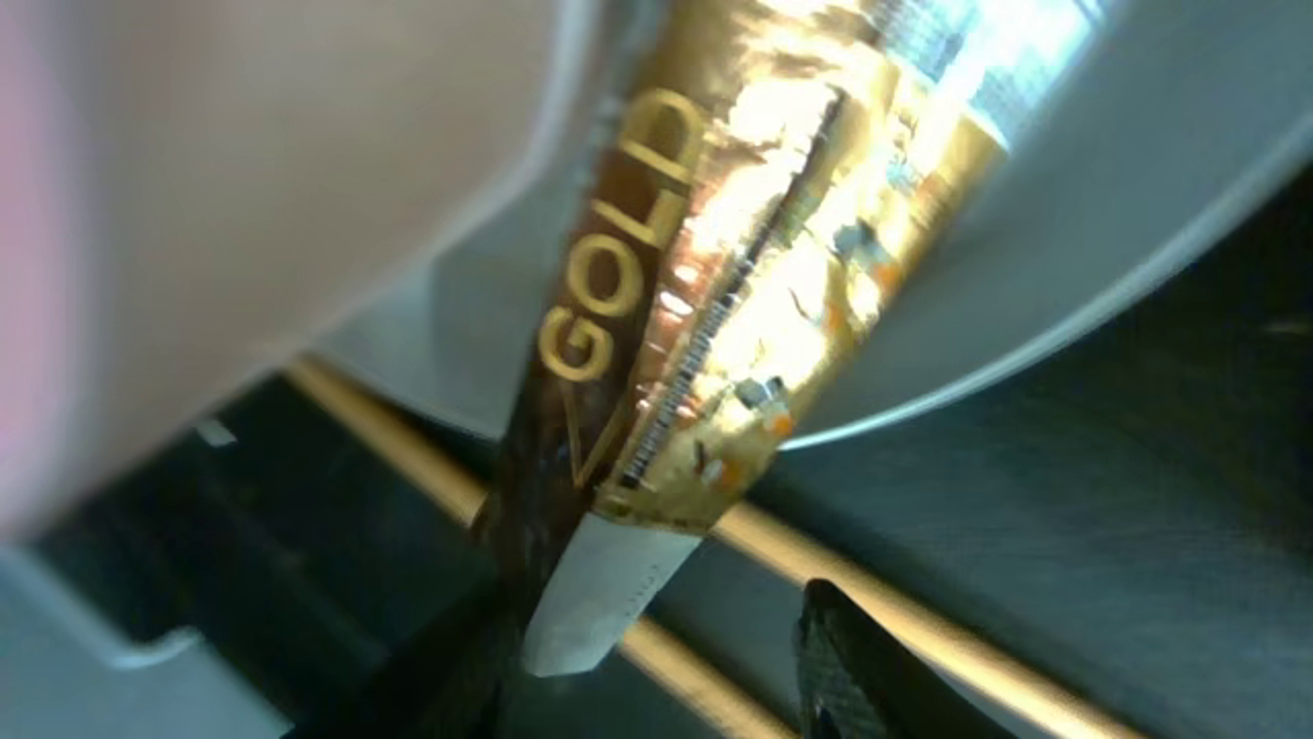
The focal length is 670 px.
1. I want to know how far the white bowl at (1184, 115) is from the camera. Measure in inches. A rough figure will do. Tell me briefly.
Looks like 3 in.
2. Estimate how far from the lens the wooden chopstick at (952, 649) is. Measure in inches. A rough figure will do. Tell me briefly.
Depth: 5 in.
